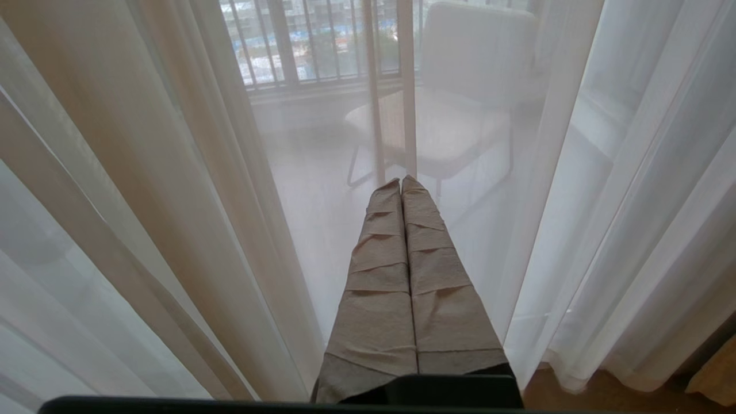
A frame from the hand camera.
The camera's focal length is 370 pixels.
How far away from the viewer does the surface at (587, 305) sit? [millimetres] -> 951
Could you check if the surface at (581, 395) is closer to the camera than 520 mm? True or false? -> false
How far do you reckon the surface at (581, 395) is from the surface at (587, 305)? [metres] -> 0.355
